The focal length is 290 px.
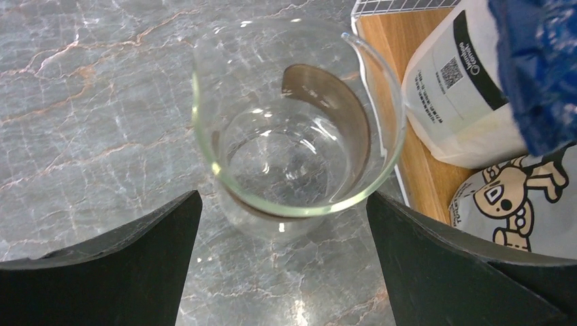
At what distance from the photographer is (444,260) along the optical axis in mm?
79

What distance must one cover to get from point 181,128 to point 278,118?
3.02 inches

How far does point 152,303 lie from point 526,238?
182 mm

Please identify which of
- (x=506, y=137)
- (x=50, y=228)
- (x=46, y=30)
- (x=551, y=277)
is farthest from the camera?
(x=46, y=30)

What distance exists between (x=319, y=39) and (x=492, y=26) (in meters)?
0.140

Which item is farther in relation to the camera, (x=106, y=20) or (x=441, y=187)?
(x=106, y=20)

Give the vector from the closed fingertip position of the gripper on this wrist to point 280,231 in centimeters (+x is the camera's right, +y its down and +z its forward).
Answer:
(-0.3, 3.3, 6.8)

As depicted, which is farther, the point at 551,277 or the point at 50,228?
the point at 50,228

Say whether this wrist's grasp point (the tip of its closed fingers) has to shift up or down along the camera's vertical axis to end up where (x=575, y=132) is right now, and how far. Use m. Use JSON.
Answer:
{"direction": "up", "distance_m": 0.023}

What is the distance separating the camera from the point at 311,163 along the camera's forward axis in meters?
0.233

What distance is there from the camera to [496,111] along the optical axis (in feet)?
0.527

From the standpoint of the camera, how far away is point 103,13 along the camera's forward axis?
0.810 feet

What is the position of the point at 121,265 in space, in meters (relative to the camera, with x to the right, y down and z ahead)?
(-0.045, 0.028, 0.079)

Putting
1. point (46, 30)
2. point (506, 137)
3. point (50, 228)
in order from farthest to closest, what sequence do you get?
point (46, 30), point (50, 228), point (506, 137)

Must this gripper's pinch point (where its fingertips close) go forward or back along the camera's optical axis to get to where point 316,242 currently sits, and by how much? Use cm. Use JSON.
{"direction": "forward", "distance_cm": 6.8}

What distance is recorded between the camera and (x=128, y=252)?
0.082m

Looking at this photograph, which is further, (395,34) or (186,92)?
(395,34)

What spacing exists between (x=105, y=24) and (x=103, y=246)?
238 mm

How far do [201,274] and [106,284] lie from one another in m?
0.140

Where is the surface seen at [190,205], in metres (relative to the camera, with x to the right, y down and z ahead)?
(-0.044, 0.019, 0.134)

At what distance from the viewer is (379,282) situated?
215mm

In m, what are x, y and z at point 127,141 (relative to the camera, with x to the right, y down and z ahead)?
(-0.121, -0.017, 0.221)

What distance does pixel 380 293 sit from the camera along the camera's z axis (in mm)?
213

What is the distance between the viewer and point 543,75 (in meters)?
0.051

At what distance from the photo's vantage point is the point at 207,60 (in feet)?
0.802

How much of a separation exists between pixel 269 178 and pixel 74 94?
0.165 metres

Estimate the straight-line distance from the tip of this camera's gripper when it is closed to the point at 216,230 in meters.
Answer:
0.086
